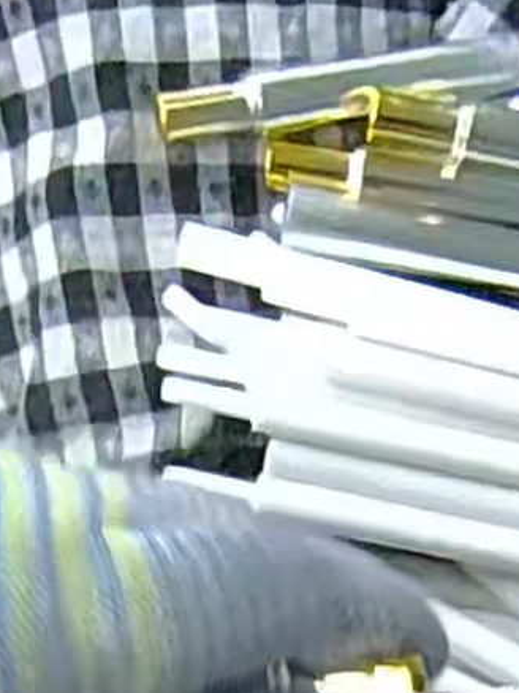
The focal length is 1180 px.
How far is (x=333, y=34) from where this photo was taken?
292mm

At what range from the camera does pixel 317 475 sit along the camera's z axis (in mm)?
266

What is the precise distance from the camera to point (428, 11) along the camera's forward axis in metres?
0.30

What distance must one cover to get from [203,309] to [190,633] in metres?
0.13

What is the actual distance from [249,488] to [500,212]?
0.298 feet

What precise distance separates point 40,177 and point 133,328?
0.04 m

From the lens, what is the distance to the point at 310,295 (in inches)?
10.66

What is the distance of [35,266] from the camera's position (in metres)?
0.28

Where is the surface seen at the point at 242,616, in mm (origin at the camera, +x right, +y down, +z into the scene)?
(-2, 38, 163)

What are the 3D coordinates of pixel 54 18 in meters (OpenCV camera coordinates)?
(-0.046, -0.073, 0.288)

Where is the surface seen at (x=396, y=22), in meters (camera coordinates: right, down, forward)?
(0.034, -0.078, 0.301)

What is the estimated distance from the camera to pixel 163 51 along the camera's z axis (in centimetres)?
28.5

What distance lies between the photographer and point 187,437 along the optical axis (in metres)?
0.27

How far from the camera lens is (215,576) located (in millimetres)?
164

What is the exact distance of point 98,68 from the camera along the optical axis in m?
0.28
